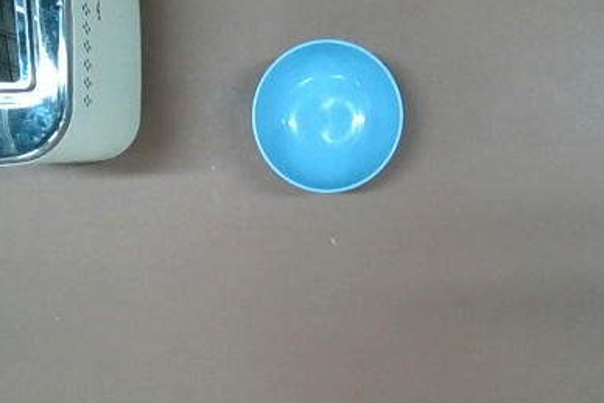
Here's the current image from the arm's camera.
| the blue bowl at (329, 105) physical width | 0.138 m |
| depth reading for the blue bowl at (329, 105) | 0.573 m |
